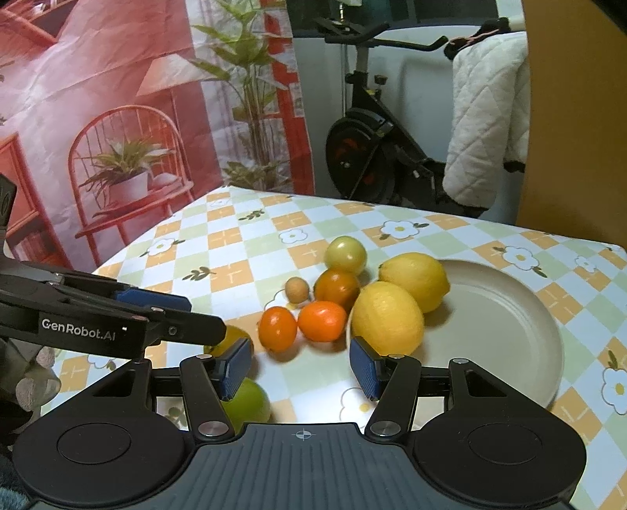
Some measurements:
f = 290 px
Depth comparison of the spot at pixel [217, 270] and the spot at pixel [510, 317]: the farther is the spot at pixel [217, 270].
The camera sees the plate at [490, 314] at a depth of 23.3 centimeters.
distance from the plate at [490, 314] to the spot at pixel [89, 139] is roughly 105.0 centimeters
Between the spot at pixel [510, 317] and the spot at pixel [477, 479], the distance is 25.2 centimeters.
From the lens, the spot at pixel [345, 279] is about 26.7 centimeters away.
